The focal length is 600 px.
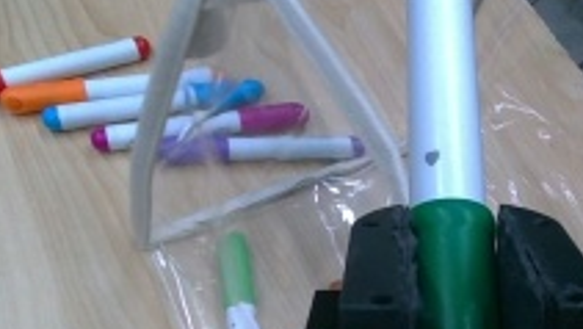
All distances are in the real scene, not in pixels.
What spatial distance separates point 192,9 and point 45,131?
21.3cm

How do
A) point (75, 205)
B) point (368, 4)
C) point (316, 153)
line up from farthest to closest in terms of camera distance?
point (368, 4) > point (316, 153) > point (75, 205)

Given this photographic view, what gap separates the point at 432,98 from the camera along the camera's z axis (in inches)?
5.12

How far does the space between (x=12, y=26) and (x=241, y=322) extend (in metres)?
0.27

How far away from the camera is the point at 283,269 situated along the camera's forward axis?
14.36 inches

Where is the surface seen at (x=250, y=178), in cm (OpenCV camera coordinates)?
(-2.5, 0.9, 39.8)

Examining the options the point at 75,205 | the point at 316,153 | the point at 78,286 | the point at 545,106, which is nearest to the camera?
the point at 78,286

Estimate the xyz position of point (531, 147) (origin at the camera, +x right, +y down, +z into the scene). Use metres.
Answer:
(0.183, -0.014, 0.436)

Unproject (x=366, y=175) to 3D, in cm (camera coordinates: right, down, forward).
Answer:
(5.1, 0.8, 40.7)

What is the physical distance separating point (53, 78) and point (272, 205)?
6.32 inches

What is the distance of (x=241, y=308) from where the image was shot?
334 millimetres

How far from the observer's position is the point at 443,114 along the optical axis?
4.92 inches

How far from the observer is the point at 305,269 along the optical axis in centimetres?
36.6

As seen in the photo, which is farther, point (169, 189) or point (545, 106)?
point (545, 106)

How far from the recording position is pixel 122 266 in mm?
358

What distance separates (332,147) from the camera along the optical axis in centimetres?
40.4

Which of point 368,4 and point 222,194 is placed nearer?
point 222,194

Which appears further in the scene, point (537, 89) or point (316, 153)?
point (537, 89)

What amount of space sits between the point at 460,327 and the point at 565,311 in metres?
0.02

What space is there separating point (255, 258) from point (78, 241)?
0.10 metres

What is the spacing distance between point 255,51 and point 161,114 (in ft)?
0.68

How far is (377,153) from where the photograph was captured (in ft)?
0.57

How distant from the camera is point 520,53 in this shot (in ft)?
1.61
